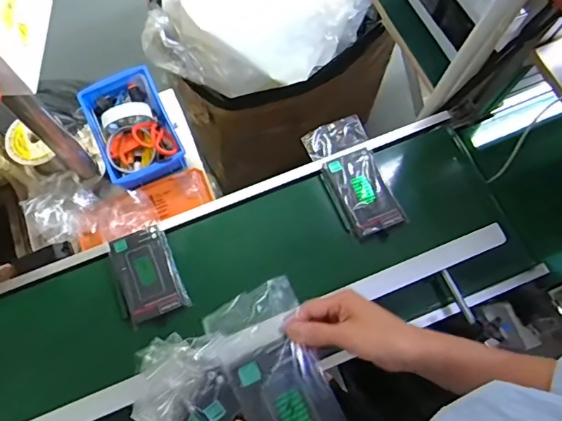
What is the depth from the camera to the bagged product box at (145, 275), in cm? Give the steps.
Opposite edges: (131, 233), (162, 315)
Real size across the view: about 13.4 cm
Size in pixels = sqrt((162 - 131)^2 + (315 - 233)^2) = 88 px
Focal length: about 480 px
Distance = focal length * real size / size in pixels = 480 * 13.4 / 88 = 73.1 cm
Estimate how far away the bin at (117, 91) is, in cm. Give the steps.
Opposite edges: (109, 76), (153, 181)
Real size across the view: about 20.8 cm
Size in pixels = sqrt((153 - 109)^2 + (181 - 76)^2) = 114 px
Distance = focal length * real size / size in pixels = 480 * 20.8 / 114 = 87.6 cm
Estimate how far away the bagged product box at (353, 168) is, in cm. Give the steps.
Opposite edges: (327, 123), (378, 233)
Real size across the view: about 19.7 cm
Size in pixels = sqrt((378 - 327)^2 + (233 - 123)^2) = 121 px
Distance = focal length * real size / size in pixels = 480 * 19.7 / 121 = 78.1 cm
